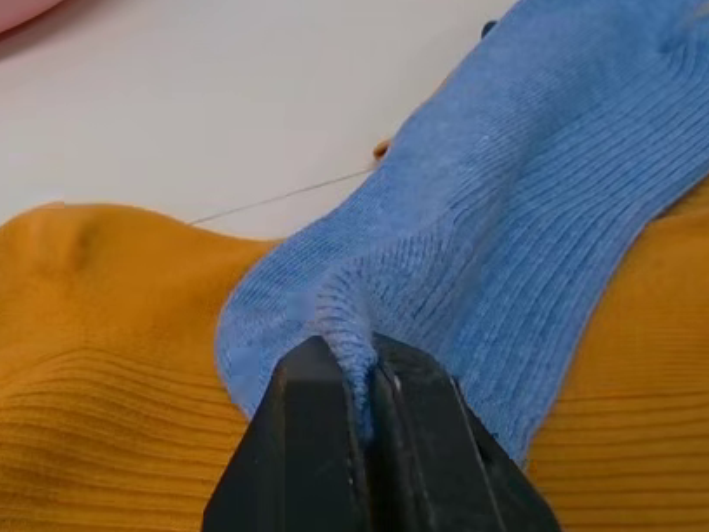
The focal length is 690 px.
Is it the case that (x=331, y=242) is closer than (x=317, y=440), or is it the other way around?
(x=317, y=440)

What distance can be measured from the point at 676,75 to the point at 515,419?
0.380ft

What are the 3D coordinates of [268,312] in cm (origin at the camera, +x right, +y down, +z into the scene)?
(-1.6, 0.8, 12.3)

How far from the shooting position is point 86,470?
0.346 ft

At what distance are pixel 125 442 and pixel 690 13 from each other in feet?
0.601

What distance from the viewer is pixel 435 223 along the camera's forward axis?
13.0cm

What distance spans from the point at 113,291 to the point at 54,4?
187 mm

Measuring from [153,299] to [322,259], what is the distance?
1.48 inches

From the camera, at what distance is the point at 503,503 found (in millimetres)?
65

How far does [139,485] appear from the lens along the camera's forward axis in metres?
0.108

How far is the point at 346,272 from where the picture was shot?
0.377 feet

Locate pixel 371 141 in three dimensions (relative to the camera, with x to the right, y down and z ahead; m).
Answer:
(0.005, -0.039, 0.217)

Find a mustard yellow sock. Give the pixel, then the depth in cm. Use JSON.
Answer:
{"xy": [44, 395], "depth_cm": 10.7}

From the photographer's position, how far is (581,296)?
13.4cm

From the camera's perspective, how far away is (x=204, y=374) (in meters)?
0.125

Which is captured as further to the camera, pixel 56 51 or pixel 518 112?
pixel 56 51

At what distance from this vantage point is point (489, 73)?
0.175 metres

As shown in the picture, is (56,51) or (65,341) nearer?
(65,341)
